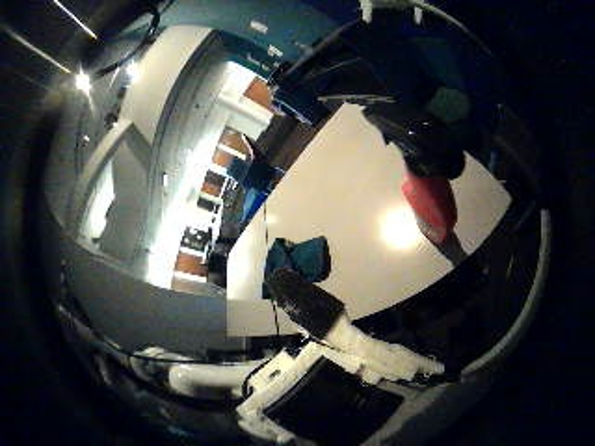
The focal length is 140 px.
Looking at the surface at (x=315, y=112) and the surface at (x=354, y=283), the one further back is the surface at (x=315, y=112).
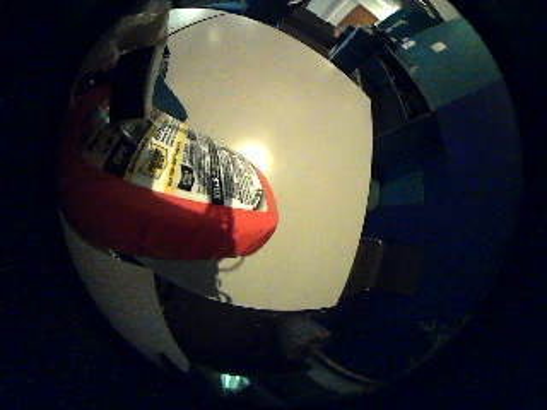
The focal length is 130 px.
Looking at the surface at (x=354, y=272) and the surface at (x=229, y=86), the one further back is the surface at (x=354, y=272).
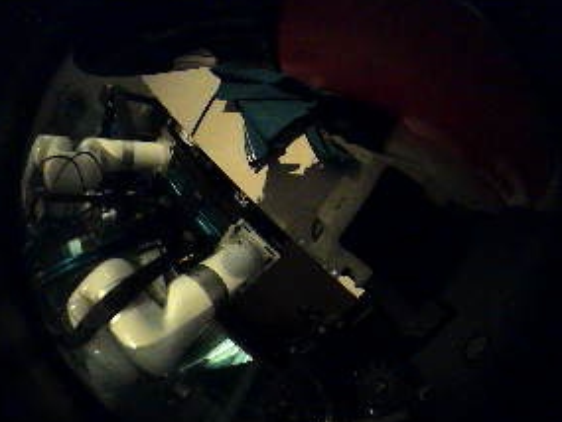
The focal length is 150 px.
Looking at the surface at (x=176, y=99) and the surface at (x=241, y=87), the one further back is the surface at (x=176, y=99).
